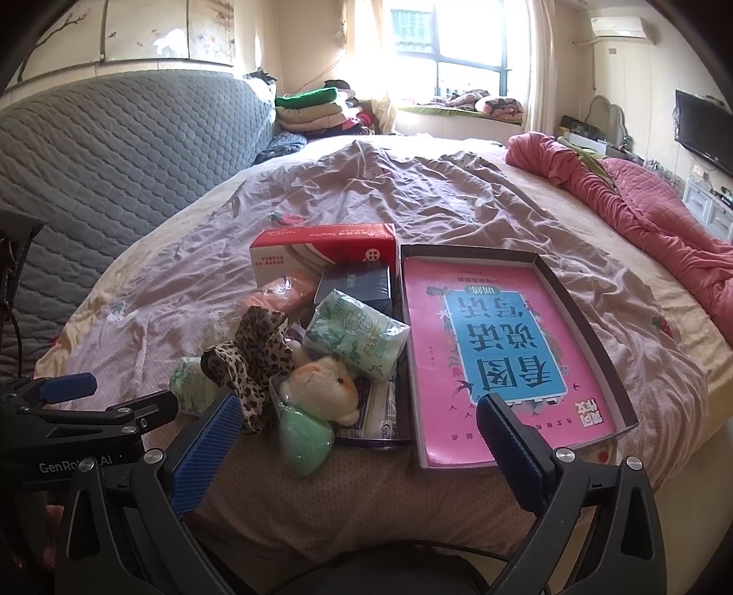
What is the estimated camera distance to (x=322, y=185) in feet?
2.21

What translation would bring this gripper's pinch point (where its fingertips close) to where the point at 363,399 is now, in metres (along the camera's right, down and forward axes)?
(0.000, 0.035, 0.100)

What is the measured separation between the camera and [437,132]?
2425 mm

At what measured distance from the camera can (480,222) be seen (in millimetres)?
540

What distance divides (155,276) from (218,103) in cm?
101.4

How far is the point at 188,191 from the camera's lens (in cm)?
76.2

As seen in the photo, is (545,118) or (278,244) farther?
(545,118)

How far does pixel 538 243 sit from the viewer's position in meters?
0.47

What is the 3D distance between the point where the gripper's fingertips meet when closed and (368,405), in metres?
0.10

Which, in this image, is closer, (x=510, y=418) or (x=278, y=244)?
(x=510, y=418)

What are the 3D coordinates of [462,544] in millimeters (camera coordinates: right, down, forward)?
(89, 205, 176)

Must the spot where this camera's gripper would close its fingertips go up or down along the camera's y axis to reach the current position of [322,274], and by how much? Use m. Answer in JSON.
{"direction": "up", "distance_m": 0.079}

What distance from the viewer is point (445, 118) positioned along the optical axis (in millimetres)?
2333

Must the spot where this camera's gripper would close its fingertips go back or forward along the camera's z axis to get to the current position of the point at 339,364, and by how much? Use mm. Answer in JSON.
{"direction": "forward", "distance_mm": 87}

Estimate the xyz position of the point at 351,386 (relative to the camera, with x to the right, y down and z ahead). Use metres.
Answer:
(-0.007, 0.056, 0.212)

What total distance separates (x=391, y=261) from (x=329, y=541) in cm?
29.0

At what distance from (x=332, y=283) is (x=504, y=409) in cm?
22.5

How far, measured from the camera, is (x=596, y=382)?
0.23 metres

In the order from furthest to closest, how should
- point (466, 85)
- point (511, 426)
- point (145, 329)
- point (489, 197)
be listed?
1. point (466, 85)
2. point (489, 197)
3. point (145, 329)
4. point (511, 426)

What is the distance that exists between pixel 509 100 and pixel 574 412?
3.29m

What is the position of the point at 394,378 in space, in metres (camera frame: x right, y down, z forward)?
(0.028, 0.055, 0.237)

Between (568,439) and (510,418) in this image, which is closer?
(510,418)

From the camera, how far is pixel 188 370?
223mm

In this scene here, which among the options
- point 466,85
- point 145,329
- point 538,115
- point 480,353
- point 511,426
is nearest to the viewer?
point 511,426

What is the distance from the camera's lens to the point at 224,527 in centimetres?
17.5

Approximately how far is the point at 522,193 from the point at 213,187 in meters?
1.05

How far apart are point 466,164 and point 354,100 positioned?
1945mm
